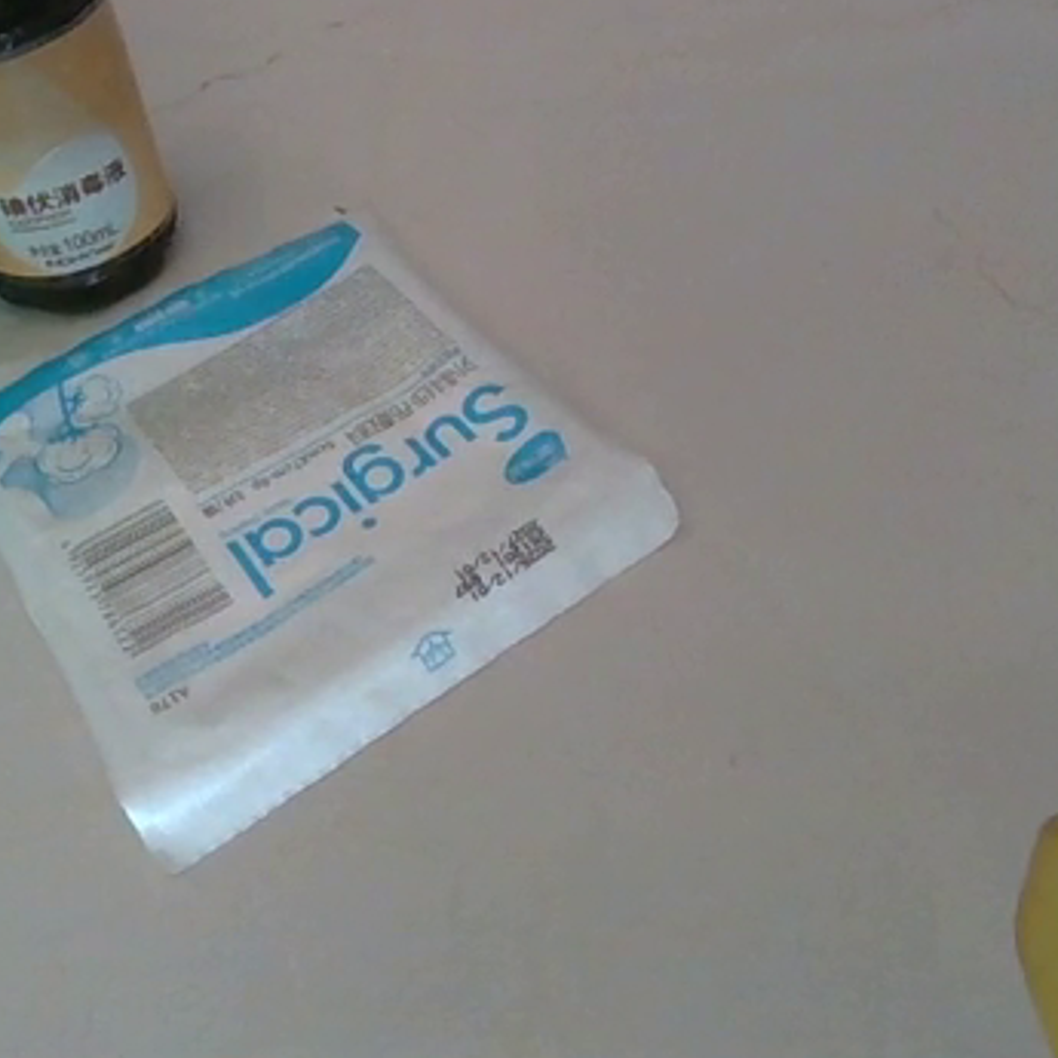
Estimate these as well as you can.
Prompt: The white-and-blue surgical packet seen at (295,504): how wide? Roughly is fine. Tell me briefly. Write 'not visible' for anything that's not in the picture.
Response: I'd estimate 9 cm.

